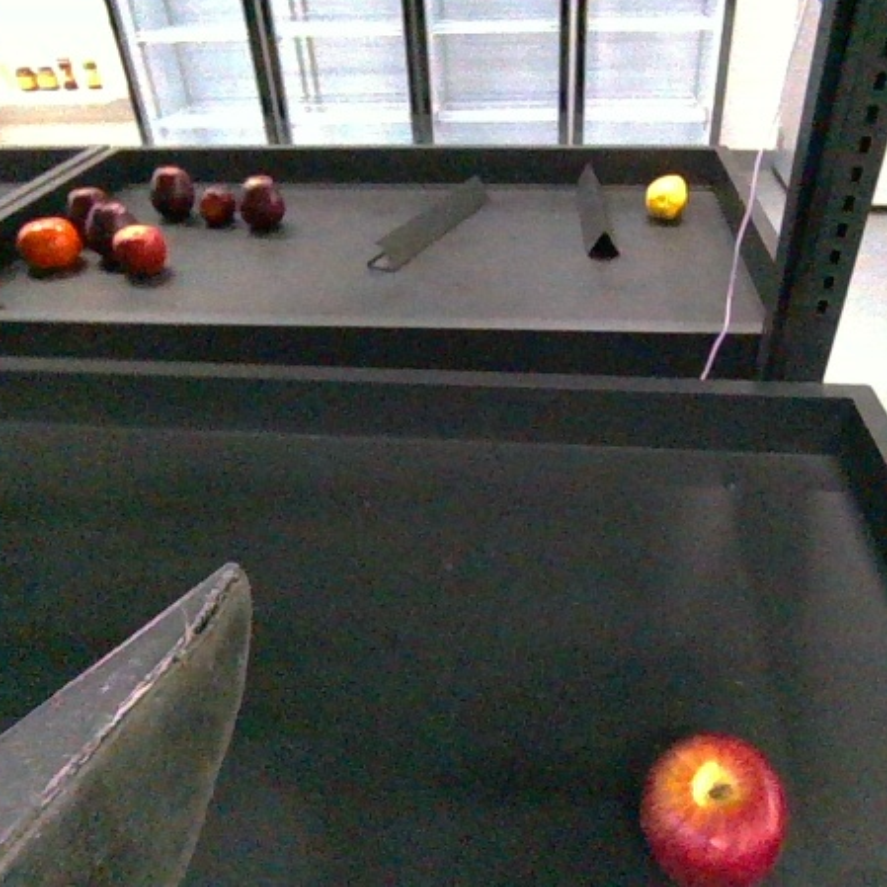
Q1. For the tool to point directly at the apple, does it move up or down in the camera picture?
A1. Down

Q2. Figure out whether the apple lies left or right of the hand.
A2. Right

